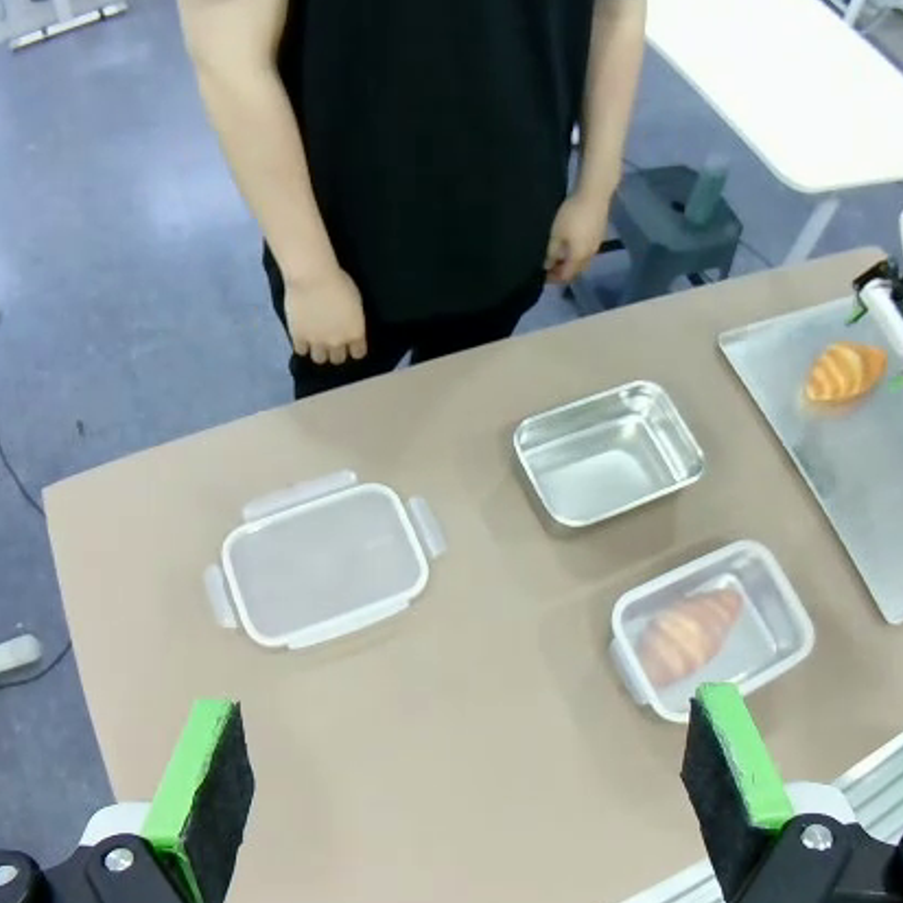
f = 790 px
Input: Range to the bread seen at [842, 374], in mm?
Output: about 894 mm
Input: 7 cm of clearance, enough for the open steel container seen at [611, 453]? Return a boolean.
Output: false
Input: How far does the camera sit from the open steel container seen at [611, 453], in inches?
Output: about 33.8 in
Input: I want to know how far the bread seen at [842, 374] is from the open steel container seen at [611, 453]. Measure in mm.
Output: about 322 mm
